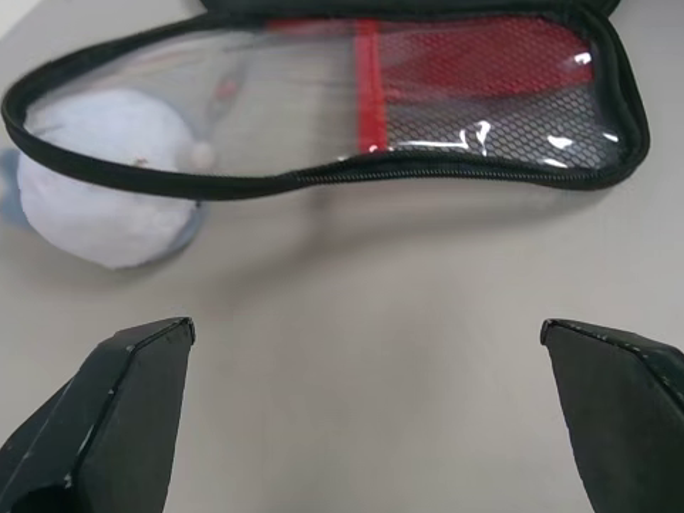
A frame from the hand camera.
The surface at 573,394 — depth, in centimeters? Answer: 9.3
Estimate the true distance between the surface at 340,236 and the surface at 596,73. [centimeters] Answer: 13.7
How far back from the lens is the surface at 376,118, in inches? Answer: 9.4
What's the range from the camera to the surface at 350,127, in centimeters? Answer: 27.4
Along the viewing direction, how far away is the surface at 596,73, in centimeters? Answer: 25.6
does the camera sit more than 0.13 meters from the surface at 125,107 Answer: Yep.
